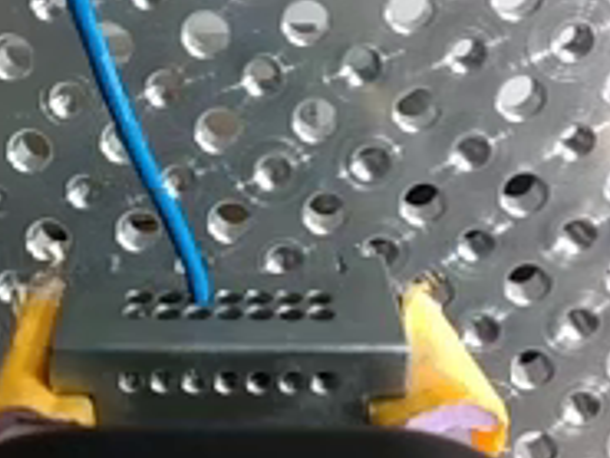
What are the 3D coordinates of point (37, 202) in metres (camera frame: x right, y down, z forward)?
(-0.057, -0.006, 0.207)

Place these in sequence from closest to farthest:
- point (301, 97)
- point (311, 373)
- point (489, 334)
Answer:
point (311, 373), point (301, 97), point (489, 334)

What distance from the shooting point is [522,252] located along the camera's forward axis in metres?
0.212

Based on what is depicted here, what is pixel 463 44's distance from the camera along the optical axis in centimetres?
19.9

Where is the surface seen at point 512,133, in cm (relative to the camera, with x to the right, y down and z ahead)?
(4.1, -1.9, 20.3)

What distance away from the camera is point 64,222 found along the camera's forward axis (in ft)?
0.684

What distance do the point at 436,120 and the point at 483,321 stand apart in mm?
46

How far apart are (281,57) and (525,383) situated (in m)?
0.090

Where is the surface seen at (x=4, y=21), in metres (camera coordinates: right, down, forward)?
(-0.060, -0.042, 0.193)

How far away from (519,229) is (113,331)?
115 millimetres

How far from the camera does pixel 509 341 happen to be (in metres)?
0.219

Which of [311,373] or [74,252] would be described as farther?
[74,252]

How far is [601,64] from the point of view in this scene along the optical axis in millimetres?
198

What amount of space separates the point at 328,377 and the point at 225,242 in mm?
96

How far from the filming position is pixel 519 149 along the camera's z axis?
0.204m

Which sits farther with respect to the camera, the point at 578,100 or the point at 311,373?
the point at 578,100

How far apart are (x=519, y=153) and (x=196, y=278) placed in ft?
0.332

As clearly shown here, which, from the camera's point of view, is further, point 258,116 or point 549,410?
point 549,410

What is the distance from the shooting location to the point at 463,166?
0.674ft

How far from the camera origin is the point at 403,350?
115 mm

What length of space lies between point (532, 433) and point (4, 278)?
4.79 inches

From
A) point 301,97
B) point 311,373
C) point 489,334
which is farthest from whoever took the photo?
point 489,334

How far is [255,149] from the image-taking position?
20.3cm
